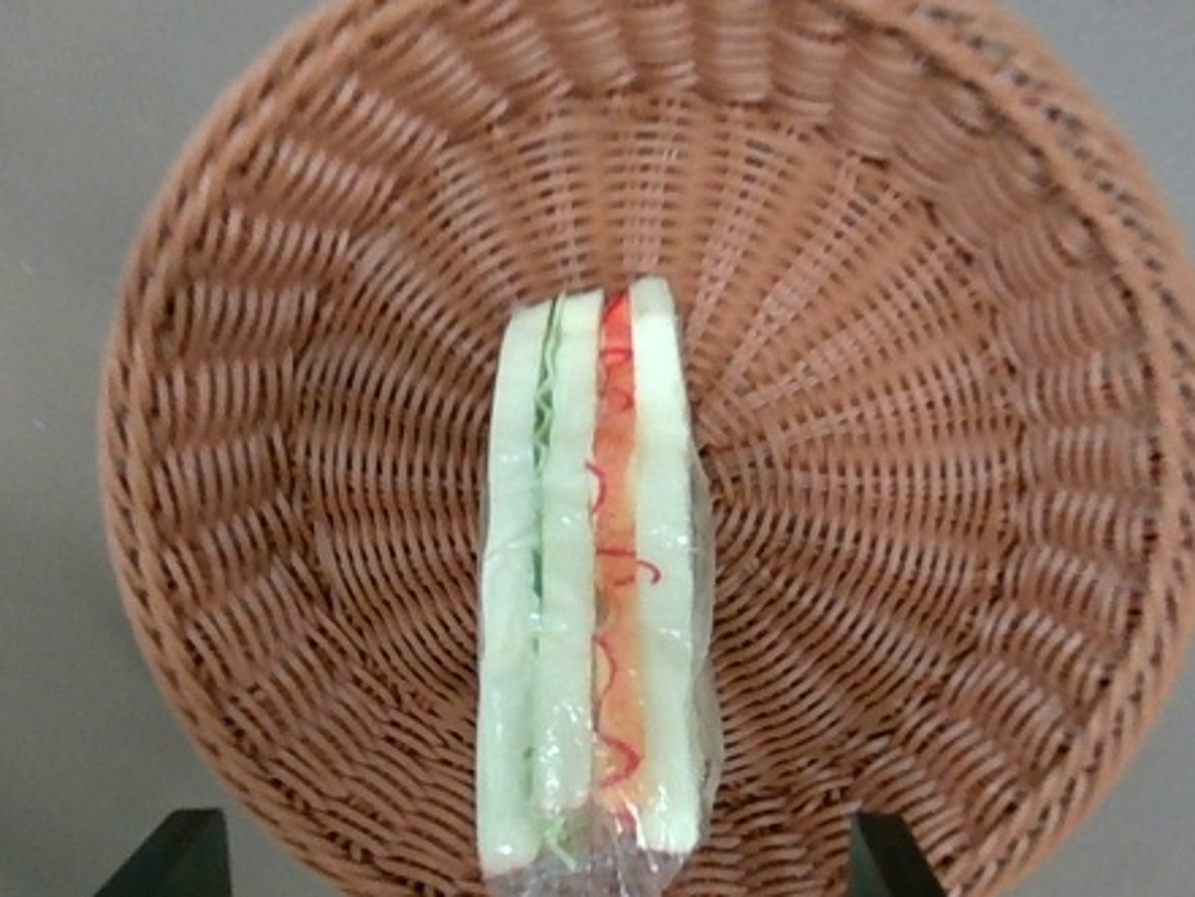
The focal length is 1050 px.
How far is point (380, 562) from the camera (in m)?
0.326
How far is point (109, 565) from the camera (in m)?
0.349
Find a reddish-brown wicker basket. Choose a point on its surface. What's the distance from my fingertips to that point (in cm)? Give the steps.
Where the fingertips would meet: at (547, 827), depth ≈ 16.3 cm
Reddish-brown wicker basket: at (917, 247), depth ≈ 29.1 cm
Forward = object depth − fingertip depth = 29.1 − 16.3 = 12.8 cm
Right of the fingertips ≈ 9.3 cm
Down from the fingertips ≈ -12.0 cm
Distance = √(forward² + right² + down²) = √(12.8² + 9.3² + (-12.0)²) = 19.9 cm
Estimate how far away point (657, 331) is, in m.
0.269
